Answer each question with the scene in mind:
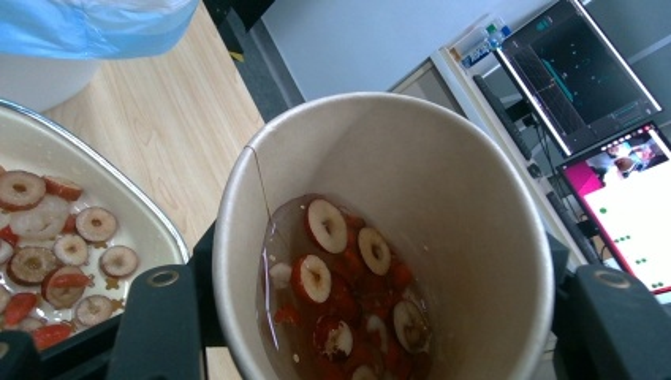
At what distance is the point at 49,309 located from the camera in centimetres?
15.1

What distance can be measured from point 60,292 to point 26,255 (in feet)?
0.072

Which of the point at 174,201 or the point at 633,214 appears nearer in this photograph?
the point at 174,201

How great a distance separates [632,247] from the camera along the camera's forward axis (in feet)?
4.651

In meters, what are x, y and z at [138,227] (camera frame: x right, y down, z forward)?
(-0.105, 0.020, 0.183)

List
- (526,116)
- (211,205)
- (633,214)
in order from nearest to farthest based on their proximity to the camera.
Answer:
1. (211,205)
2. (633,214)
3. (526,116)

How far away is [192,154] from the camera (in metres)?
0.383

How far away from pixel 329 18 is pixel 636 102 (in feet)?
4.329

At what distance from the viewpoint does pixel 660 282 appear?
138.8 centimetres

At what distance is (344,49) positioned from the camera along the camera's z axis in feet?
5.084

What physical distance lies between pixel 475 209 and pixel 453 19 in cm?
142.7

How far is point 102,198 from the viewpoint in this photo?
7.09 inches

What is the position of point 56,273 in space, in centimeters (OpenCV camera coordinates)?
(-12.3, 3.7, 15.1)

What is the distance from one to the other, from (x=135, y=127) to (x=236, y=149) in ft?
0.390

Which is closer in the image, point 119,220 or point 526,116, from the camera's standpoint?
point 119,220

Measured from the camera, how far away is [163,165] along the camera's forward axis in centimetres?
35.0

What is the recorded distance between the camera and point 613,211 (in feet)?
4.718

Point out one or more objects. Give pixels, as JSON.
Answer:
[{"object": "paper cup", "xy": [442, 182]}]
